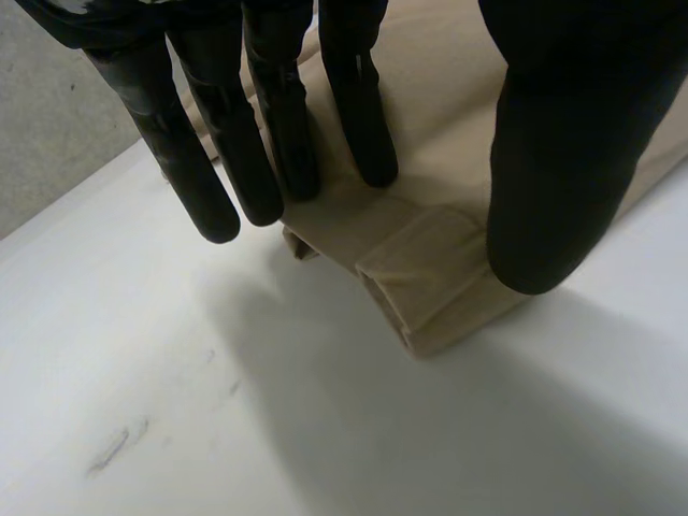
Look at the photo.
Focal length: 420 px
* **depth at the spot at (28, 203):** 58.0 cm
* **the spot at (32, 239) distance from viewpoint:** 49.0 cm
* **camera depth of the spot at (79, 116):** 57.9 cm
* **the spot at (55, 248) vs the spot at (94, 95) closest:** The spot at (55, 248)
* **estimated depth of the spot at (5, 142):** 54.7 cm
